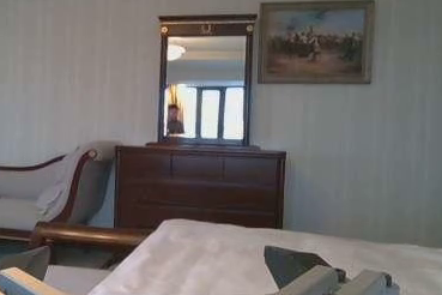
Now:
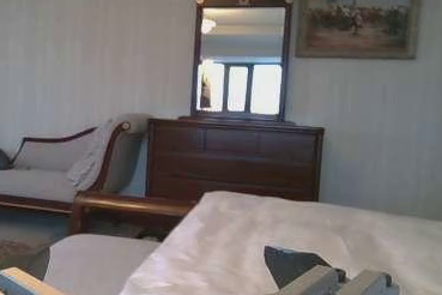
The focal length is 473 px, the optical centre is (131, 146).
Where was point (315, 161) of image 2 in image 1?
[278, 184]
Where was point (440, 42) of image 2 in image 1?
[393, 68]
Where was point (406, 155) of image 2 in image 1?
[367, 176]
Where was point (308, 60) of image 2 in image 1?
[270, 86]
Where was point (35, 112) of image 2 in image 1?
[5, 140]
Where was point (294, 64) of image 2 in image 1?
[256, 90]
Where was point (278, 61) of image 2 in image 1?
[243, 86]
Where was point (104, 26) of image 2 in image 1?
[72, 56]
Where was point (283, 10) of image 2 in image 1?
[244, 38]
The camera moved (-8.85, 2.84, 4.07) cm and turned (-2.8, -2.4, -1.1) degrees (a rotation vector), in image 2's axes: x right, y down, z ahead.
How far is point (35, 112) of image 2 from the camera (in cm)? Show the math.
In image 1: (5, 140)
Lens distortion: small
Without the rotation = (5, 140) rotated by (2.8, 2.4, 1.1) degrees = (26, 115)
Shift in x = 26 - 35 = -9 px, too small to triangulate
Depth ~ 387.7 cm
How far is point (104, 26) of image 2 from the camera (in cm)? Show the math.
In image 1: (72, 56)
Lens distortion: small
Without the rotation = (72, 56) rotated by (2.8, 2.4, 1.1) degrees = (93, 31)
Shift in x = 93 - 104 = -11 px
Pixels from centre = 93 - 131 = -38 px
Depth = (focal length * move right - pixels from centre * move ahead) / shift = (473 * (-8.85) - (-38) * 4.07) / (-11) = (-4186.05 - (-154.66)) / (-11) = -4031.39 / (-11) = 366.5 cm
